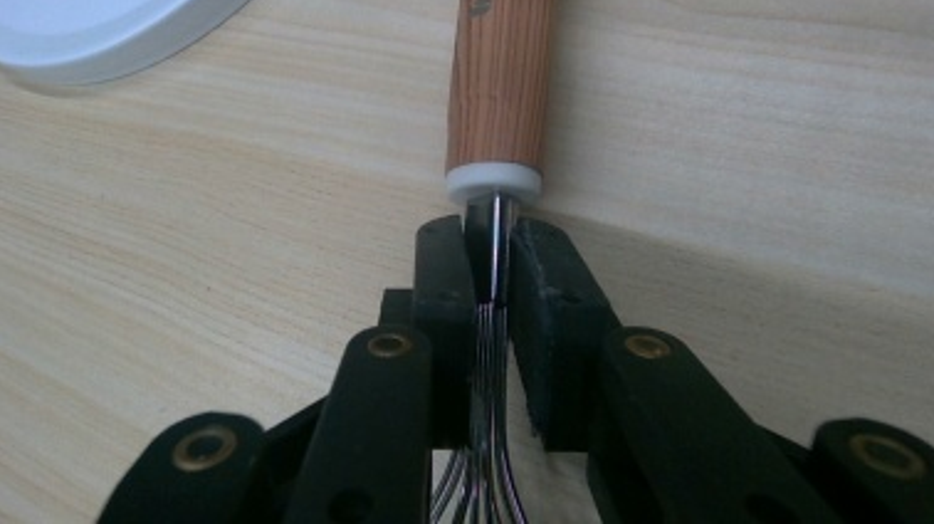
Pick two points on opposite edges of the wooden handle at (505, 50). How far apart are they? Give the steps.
True span ≈ 1.5 cm
Edges: (456, 47), (547, 54)
Apparent span = sqrt((547 - 456)^2 + (54 - 47)^2) = 91 px
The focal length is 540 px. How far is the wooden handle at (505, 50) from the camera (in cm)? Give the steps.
Depth = focal length * true span / apparent span = 540 * 1.5 / 91 = 8.9 cm
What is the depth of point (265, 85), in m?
0.152
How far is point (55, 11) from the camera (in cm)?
17.8
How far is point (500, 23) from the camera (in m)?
0.089
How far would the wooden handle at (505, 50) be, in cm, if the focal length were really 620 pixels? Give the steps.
Depth = focal length * true span / apparent span = 620 * 1.5 / 91 = 10.2 cm
